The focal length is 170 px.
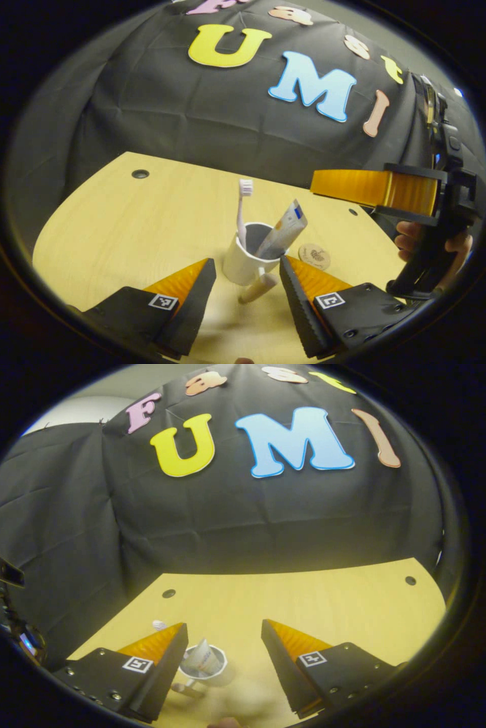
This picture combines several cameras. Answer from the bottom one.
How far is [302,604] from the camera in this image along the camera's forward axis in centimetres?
37.0

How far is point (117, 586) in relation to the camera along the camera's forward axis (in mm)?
710

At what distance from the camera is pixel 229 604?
0.410 metres

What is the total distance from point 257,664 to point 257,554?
1.405 ft

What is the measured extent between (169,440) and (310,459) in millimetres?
570

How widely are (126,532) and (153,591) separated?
1.570 ft

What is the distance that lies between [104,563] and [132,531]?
27.3 centimetres

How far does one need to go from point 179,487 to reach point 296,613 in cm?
64.1

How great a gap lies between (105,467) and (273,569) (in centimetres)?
112.4

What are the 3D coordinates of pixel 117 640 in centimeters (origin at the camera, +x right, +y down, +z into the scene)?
(-31.7, 28.4, 25.6)

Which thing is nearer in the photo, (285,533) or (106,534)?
(285,533)

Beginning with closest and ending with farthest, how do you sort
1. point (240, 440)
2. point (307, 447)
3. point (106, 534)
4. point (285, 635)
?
1. point (285, 635)
2. point (307, 447)
3. point (240, 440)
4. point (106, 534)

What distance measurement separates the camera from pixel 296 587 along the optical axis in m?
0.444

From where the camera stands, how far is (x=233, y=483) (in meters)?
0.531

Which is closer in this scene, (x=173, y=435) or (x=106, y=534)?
(x=173, y=435)

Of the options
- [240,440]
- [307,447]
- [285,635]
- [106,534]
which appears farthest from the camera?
[106,534]

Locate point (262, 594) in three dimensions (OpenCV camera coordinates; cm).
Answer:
(5.8, 15.4, 43.9)

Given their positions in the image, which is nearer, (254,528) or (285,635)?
(285,635)

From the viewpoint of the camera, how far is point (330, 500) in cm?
43.7

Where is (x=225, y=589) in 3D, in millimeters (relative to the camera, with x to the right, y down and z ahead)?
(-53, 152, 480)

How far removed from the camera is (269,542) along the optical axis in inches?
22.28

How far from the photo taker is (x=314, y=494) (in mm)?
451

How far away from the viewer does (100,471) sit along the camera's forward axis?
0.572 meters
